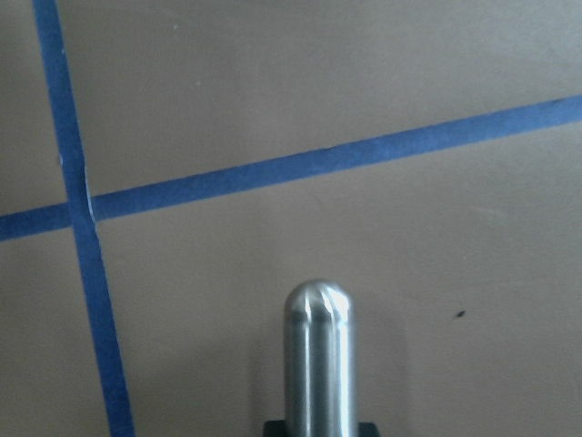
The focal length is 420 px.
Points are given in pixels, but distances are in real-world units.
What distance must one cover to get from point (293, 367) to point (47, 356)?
0.097 meters

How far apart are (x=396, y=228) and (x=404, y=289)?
0.077 feet

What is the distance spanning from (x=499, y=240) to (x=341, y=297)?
0.063 metres

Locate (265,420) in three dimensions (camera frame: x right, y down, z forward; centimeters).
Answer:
(-1.0, 7.6, 16.2)

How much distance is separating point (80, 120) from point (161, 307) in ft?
0.263

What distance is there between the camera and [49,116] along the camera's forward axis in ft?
0.549

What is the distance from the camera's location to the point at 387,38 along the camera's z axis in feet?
0.534

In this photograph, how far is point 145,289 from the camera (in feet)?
0.540

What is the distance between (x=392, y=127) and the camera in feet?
0.532

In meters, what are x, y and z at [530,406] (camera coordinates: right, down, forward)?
(0.090, 0.070, 0.158)

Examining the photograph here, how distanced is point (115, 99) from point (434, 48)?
0.125 meters

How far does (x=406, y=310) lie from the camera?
0.528ft

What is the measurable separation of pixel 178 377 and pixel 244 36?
0.441ft

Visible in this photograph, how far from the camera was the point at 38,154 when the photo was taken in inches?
6.58

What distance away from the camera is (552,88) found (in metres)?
0.160

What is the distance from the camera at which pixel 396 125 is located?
0.162 metres

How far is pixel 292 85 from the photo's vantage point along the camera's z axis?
0.164 m

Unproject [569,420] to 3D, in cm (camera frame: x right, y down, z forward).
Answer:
(10.5, 7.5, 15.8)
